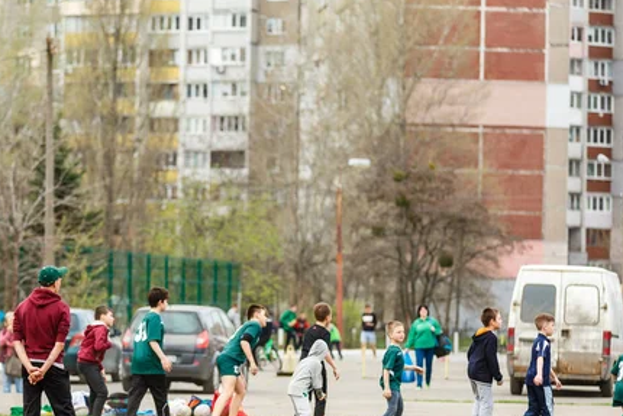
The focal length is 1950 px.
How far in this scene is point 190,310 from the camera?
33849 millimetres

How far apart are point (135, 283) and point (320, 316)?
1528 inches

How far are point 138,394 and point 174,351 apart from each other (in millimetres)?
11206

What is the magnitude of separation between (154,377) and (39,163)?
161 ft

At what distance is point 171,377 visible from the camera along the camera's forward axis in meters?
32.9

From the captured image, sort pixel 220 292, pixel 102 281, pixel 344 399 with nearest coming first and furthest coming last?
pixel 344 399, pixel 102 281, pixel 220 292

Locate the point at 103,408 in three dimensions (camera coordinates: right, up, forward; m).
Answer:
(-2.45, -2.36, 22.91)

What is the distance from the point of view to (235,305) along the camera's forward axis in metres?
73.5

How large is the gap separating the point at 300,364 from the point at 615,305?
1436 cm

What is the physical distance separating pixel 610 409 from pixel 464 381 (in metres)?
13.5

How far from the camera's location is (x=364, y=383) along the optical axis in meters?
41.8

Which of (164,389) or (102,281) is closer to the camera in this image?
(164,389)

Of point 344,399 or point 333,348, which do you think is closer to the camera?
point 344,399

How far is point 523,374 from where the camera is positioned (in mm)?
34608

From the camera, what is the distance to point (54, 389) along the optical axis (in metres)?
16.6

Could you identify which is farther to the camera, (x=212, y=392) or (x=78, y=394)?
(x=212, y=392)

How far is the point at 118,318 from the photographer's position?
58106 millimetres

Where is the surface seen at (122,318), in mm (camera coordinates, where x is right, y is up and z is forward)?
(-5712, -3327, 58701)

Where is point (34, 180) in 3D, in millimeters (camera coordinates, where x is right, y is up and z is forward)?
(-10462, 1039, 73263)

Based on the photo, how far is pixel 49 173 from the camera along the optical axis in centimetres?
4316

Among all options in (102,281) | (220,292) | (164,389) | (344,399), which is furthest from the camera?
(220,292)

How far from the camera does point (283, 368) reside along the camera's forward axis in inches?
1885

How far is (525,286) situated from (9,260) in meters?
23.7
